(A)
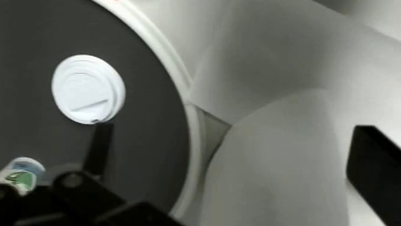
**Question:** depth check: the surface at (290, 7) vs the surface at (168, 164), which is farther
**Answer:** surface at (168, 164)

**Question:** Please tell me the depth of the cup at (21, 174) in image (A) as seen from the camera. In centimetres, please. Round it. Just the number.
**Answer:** 54

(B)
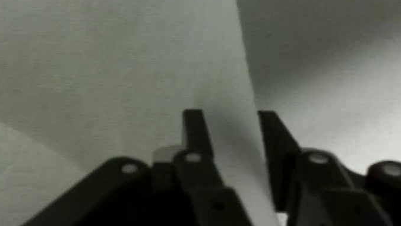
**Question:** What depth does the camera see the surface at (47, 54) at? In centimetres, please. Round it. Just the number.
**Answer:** 18

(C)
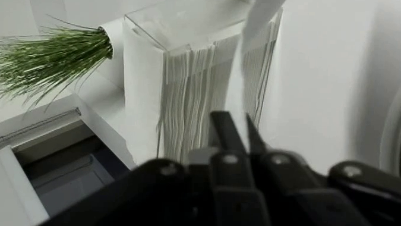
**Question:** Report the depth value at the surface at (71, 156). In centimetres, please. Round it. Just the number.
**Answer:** 125

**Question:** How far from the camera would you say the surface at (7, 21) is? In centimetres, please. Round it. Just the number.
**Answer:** 124

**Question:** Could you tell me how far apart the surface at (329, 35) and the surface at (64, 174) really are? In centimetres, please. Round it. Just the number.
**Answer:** 97

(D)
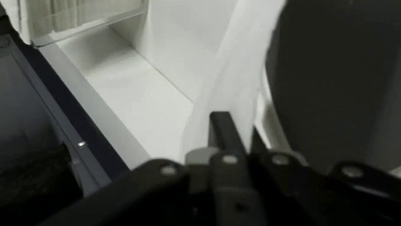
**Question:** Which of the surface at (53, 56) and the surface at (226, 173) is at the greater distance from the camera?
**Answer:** surface at (53, 56)

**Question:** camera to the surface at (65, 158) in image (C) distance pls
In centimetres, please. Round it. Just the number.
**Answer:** 124

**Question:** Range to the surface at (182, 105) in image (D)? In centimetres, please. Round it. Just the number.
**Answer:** 57

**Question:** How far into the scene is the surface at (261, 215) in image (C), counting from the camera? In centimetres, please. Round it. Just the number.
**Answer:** 10

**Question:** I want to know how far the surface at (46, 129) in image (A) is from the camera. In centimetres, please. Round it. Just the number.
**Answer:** 55

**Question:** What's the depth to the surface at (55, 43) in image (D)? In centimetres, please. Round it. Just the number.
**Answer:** 68

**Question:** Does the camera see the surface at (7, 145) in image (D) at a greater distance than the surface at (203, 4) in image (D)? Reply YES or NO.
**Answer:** YES.

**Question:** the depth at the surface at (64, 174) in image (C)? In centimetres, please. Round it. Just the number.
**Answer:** 125

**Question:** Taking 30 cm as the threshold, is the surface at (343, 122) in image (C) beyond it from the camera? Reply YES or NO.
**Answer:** YES.

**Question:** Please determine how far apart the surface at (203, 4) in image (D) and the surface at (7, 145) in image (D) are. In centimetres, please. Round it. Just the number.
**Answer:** 82

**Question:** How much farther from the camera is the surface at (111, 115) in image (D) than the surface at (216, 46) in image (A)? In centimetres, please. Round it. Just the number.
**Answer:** 9

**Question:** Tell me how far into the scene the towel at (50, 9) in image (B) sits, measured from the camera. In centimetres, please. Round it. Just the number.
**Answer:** 17

